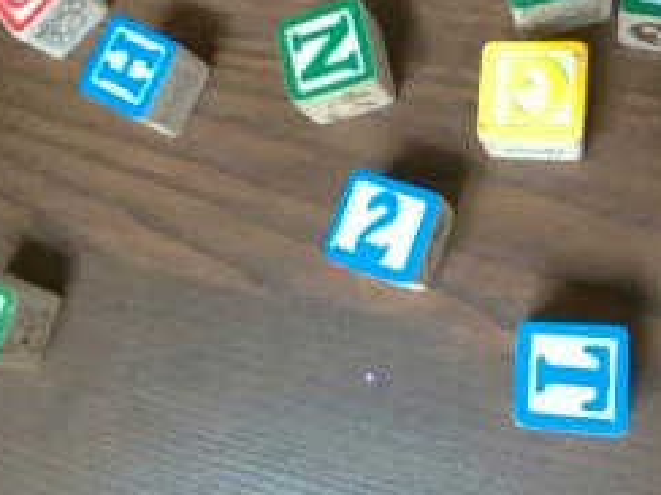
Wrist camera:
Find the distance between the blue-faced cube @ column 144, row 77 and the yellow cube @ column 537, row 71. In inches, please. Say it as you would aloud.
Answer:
five inches
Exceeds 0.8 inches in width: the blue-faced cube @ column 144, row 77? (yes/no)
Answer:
yes
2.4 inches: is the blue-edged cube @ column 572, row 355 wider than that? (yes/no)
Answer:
no
